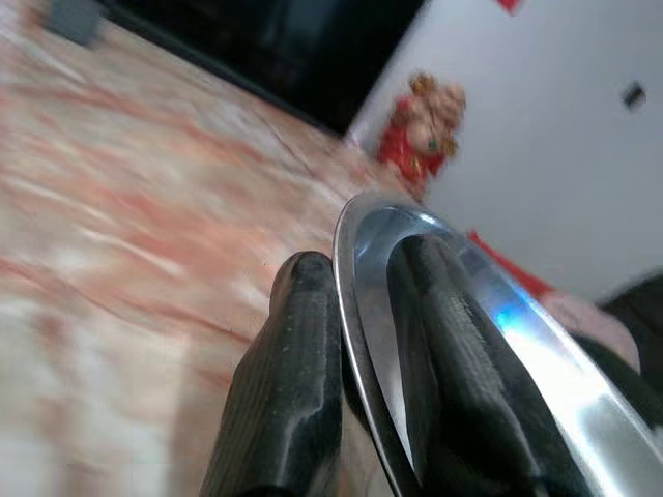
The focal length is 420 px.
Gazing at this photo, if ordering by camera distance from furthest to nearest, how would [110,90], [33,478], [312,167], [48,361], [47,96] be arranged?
[312,167] > [110,90] > [47,96] > [48,361] > [33,478]

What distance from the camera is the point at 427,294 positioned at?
0.243 ft

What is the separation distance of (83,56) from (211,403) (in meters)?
0.536

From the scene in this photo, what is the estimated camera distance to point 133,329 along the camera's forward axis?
250 mm

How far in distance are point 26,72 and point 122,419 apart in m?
0.409

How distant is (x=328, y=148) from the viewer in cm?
86.5

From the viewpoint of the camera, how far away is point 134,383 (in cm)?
22.4

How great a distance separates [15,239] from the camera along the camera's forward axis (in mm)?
256

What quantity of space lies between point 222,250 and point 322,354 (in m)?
0.317

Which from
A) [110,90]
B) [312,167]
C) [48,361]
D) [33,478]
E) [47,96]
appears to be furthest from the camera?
[312,167]

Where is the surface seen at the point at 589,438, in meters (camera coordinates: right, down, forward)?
(0.112, 0.084, 0.186)

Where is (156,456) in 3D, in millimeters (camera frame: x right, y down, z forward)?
(-86, 100, 201)

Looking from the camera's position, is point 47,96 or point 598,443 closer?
point 598,443

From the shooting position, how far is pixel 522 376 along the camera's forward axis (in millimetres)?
63

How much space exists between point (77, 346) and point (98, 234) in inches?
4.06

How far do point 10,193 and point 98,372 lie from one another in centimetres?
15.7

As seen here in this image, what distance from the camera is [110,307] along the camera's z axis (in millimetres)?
254

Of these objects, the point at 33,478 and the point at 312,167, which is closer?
the point at 33,478

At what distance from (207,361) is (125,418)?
61 millimetres

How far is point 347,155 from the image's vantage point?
905mm

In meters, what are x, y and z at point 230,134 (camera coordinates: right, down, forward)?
(-0.155, -0.168, 0.615)

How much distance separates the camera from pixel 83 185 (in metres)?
0.333

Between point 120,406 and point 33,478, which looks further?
point 120,406
